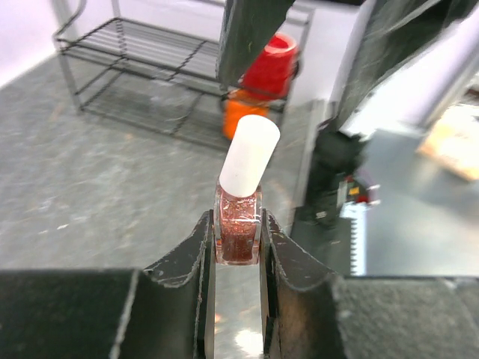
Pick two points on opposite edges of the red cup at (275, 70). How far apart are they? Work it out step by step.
True size ≈ 11.0 cm
Edge pixels: (255, 97), (295, 44)
Size in the image = √((295 - 255)² + (97 - 44)²) = 66 px
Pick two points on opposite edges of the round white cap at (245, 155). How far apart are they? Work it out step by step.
True size ≈ 1.6 cm
Edge pixels: (229, 149), (267, 163)
Size in the image = √((267 - 229)² + (163 - 149)²) = 40 px
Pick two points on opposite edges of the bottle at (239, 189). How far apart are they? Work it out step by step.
True size ≈ 1.9 cm
Edge pixels: (217, 185), (260, 193)
Size in the image = √((260 - 217)² + (193 - 185)²) = 44 px
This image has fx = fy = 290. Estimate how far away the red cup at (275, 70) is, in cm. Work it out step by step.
Depth = focal length · true size / size in the image = 290 · 11.0 / 66 = 48.3 cm
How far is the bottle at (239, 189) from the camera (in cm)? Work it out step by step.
Depth = focal length · true size / size in the image = 290 · 1.9 / 44 = 12.5 cm
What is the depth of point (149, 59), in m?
0.829
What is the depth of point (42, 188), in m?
0.506
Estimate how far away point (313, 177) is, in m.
0.557
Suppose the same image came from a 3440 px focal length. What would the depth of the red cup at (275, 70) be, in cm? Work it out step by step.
Depth = focal length · true size / size in the image = 3440 · 11.0 / 66 = 573.3 cm
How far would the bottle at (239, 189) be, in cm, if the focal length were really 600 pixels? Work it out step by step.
Depth = focal length · true size / size in the image = 600 · 1.9 / 44 = 25.9 cm
